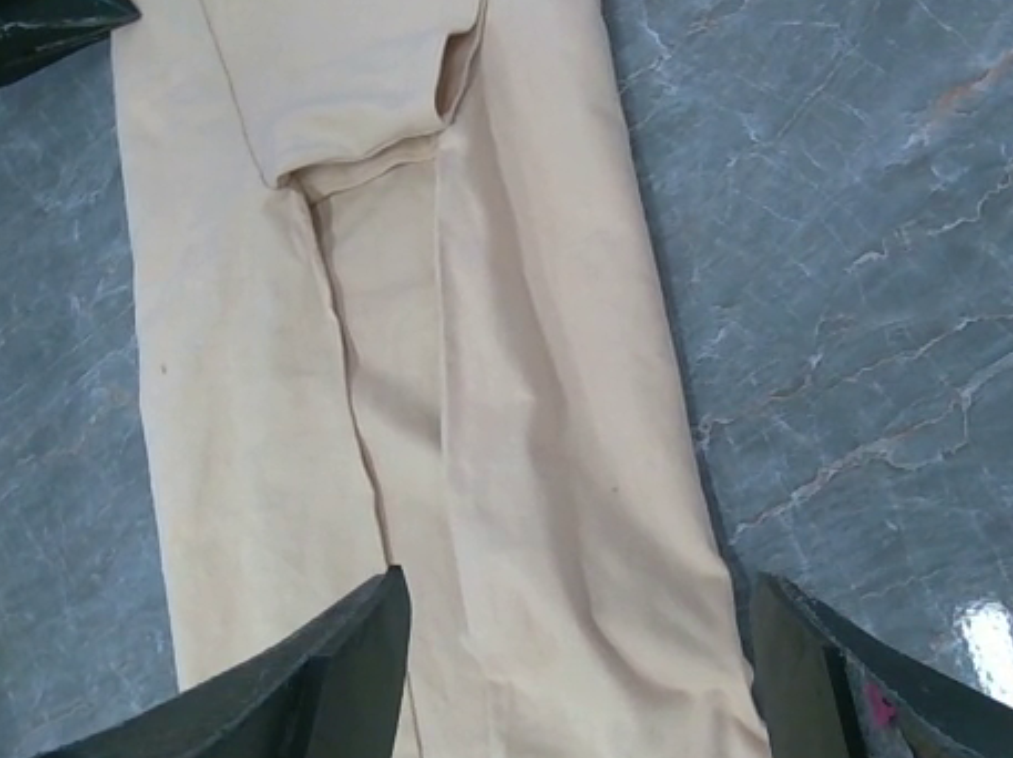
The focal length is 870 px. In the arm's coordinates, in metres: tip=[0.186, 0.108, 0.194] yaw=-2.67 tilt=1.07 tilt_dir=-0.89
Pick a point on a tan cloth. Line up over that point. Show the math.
Tan cloth: at (408, 366)
Spot straight below the gripper: (758, 613)
Offset right in the image ≈ -0.145 m
Offset up in the image ≈ 0.107 m
Image right, in the arm's axes = (cos(yaw), sin(yaw)) = (cos(-2.67), sin(-2.67)) = (-0.891, -0.454)
Image up, in the arm's axes = (-sin(yaw), cos(yaw)) = (0.454, -0.891)
Move = offset right · image right + offset up · image up = -0.145 · (-0.891, -0.454) + 0.107 · (0.454, -0.891) = (0.178, -0.030) m
New position = tip + move = (0.186, 0.108) + (0.178, -0.030) = (0.364, 0.078) m
Distance to move = √(0.178² + (-0.030)²) = 0.181 m
Lined up before moving (within 0.02 m)? 0.181 ≥ 0.02, so no
